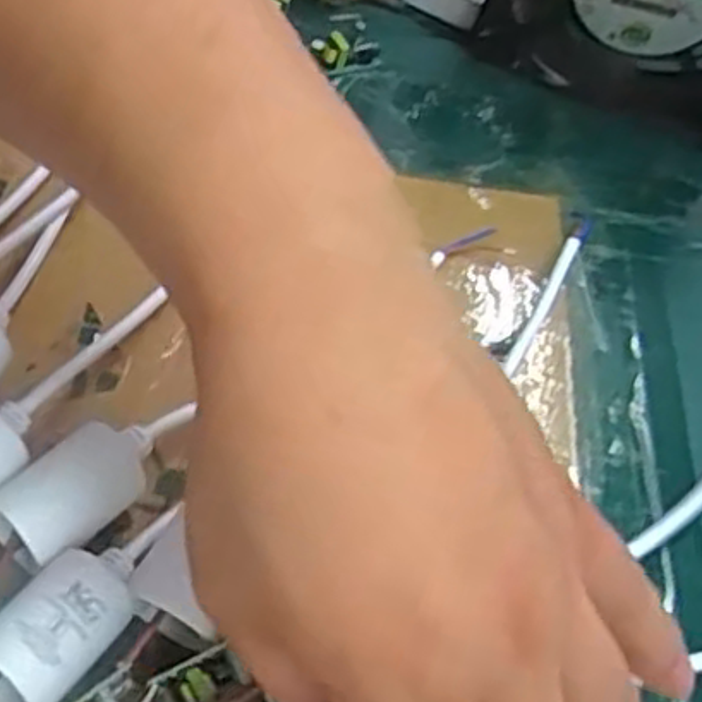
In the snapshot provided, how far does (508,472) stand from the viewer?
0.721ft

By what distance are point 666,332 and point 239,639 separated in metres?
0.240

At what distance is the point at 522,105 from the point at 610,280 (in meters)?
0.097

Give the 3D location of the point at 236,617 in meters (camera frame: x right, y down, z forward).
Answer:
(-0.026, 0.059, 0.226)

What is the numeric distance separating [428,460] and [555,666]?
55 millimetres

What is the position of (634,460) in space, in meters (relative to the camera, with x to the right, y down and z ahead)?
(0.093, 0.038, 0.370)

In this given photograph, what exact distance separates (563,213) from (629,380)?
7.7 centimetres

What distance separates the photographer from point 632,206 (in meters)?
0.447

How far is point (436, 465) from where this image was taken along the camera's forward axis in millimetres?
208

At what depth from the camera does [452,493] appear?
0.681 ft

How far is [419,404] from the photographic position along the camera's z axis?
0.686 feet

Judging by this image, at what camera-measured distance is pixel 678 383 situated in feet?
1.298

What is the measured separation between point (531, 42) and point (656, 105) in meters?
0.060

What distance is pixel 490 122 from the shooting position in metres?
0.464

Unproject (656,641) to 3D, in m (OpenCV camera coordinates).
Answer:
(0.072, 0.071, 0.263)

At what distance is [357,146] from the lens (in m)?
0.226

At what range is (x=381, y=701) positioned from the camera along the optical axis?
7.99 inches
